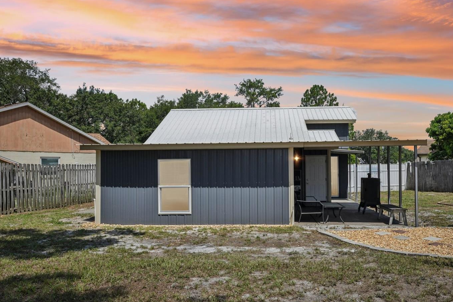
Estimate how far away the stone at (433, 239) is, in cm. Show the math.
Opposite edges: (423, 237), (439, 240)
Real size ≈ 35.2 cm
Size in pixels = √((439 - 423)² + (240 - 237)²) = 16 px
Focal length ≈ 360 px
Depth = focal length · real size / size in pixels = 360 · 35.2 / 16 = 792.0 cm
